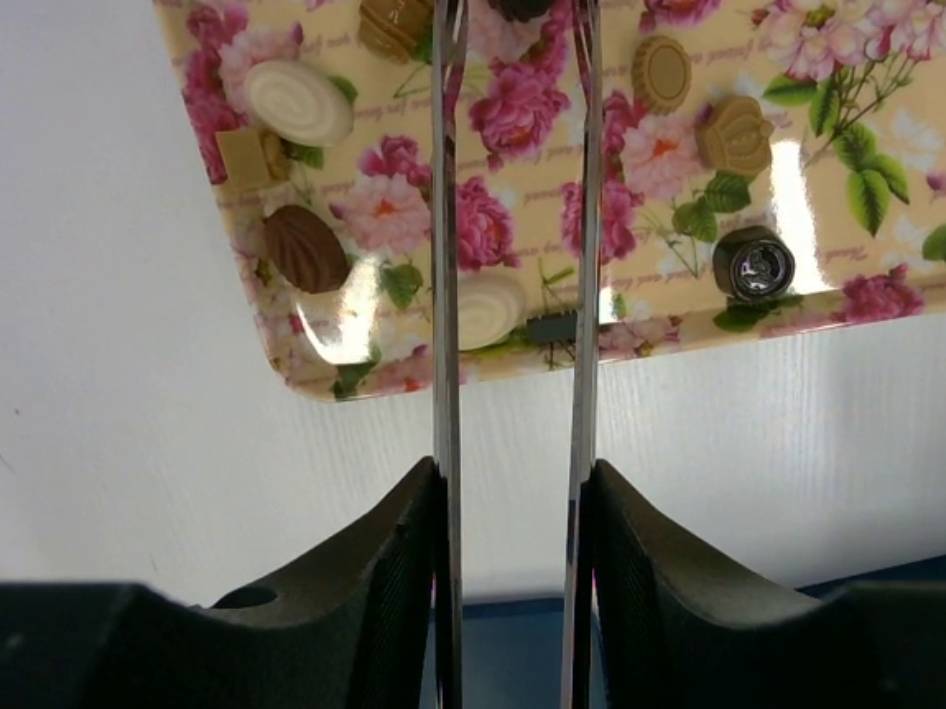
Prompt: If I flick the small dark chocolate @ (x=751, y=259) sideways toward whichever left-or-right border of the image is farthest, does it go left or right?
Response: Left.

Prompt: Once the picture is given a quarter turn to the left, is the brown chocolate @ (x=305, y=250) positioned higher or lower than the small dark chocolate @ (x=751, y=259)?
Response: Lower.

